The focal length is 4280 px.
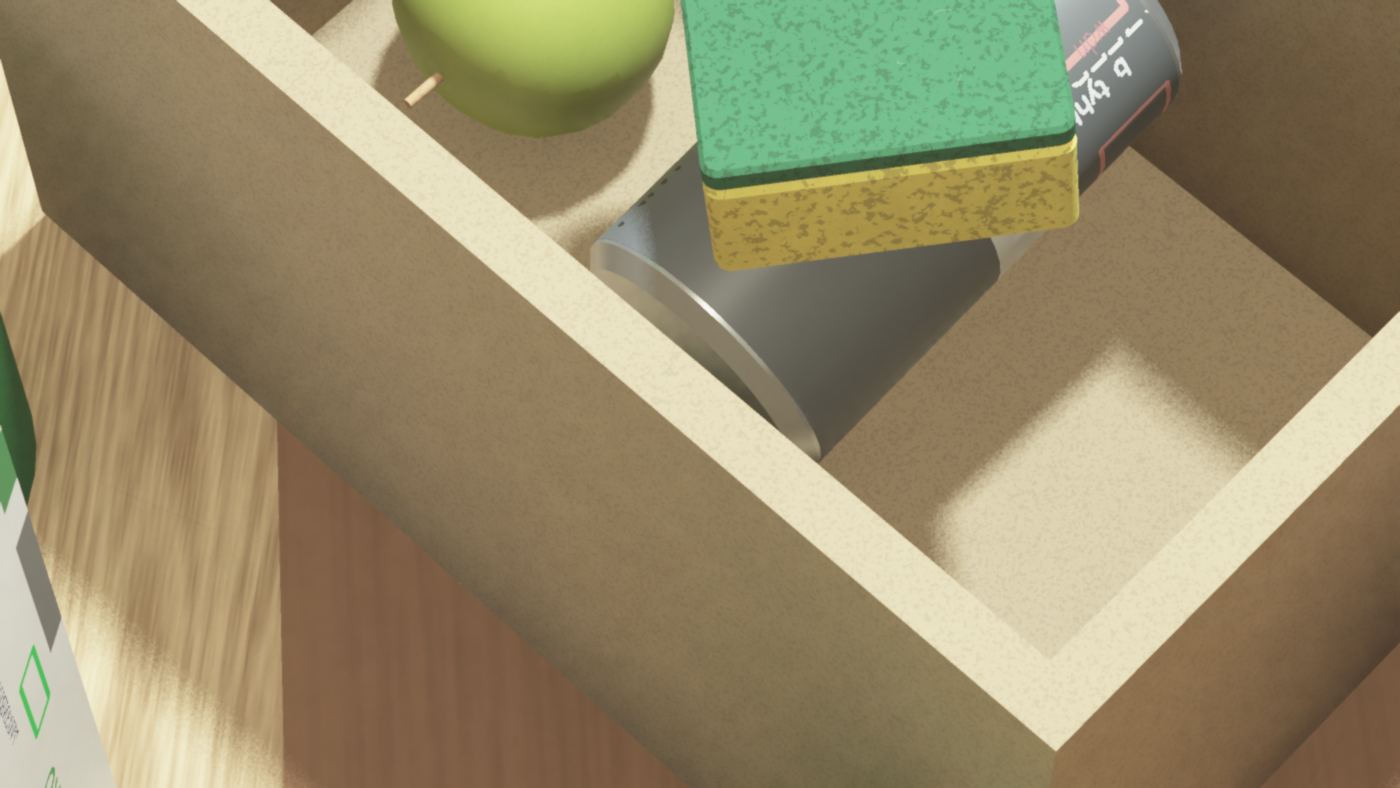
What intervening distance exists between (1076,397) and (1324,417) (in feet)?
0.63

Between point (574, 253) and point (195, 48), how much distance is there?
17.3 cm

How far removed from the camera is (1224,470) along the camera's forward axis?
3.173ft

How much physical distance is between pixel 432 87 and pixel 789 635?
0.689 ft

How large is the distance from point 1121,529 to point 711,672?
133 millimetres

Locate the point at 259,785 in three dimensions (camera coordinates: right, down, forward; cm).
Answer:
(-9.7, 8.6, 93.8)

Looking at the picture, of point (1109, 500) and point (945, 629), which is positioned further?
point (1109, 500)

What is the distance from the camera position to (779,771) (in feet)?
2.89

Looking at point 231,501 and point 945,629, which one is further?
point 231,501

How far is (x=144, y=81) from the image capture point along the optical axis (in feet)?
2.88

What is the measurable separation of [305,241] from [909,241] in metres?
0.12

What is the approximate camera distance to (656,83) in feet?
3.33

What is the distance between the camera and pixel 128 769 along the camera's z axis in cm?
94.0

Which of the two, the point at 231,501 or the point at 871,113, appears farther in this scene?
the point at 231,501

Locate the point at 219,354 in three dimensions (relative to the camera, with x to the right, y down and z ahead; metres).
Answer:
(-0.109, -0.009, 0.974)

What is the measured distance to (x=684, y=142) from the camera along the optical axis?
1.01m

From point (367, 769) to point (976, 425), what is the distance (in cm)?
15.9

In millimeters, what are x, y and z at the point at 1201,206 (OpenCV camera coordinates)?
(117, -44, 999)

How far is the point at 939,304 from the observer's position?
2.921 feet

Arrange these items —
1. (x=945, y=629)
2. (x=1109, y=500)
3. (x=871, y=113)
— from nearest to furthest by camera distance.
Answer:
(x=945, y=629) < (x=871, y=113) < (x=1109, y=500)

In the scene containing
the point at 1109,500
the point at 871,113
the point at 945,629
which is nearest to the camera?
the point at 945,629

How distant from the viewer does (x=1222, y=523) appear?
776mm

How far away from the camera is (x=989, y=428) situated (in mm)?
972
